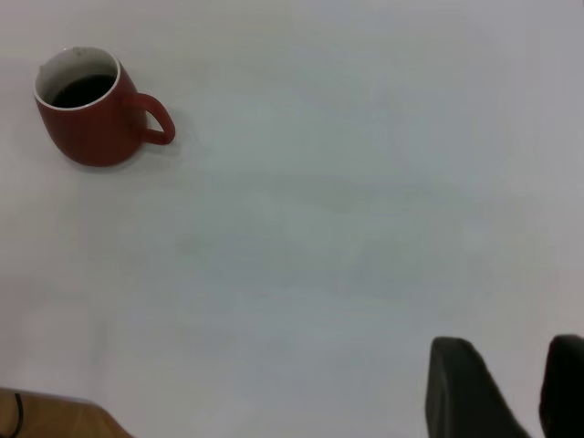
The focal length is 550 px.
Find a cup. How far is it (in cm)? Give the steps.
Pixel: (92, 127)
Edge pixels: (47, 131), (134, 88)
Apparent size = √((134 − 47)² + (131 − 88)²) = 97 px
Physical size ≈ 9.4 cm
Depth = focal length × physical size / apparent size = 550 × 9.4 / 97 = 53.3 cm
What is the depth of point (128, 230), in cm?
53.9
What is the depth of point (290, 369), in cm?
47.4
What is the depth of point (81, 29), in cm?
67.2
